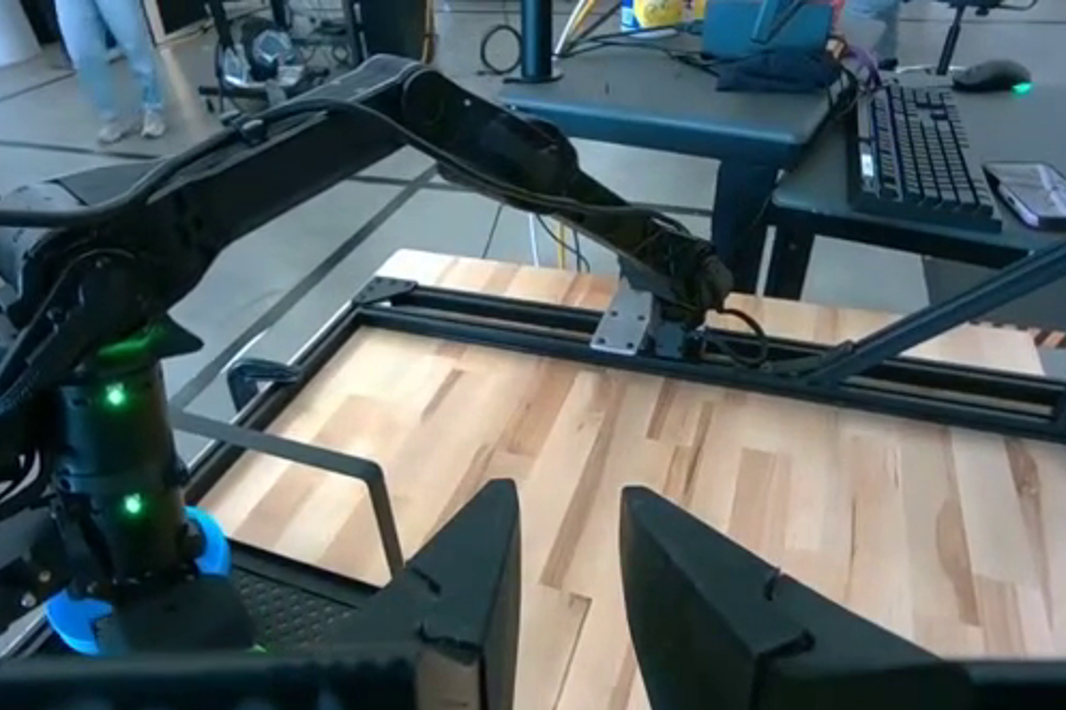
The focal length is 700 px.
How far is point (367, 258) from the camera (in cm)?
277.6
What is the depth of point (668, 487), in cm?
59.9
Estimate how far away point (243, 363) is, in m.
0.722
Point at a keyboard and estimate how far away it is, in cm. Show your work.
Position in the image: (919, 181)
Endpoints: (851, 150), (977, 161)
Span in pixels = sqrt((977 - 851)**2 + (161 - 150)**2) = 126 px
Actual span ~ 16.7 cm
Depth = focal length * actual span / span in pixels = 700 * 16.7 / 126 = 92.8 cm
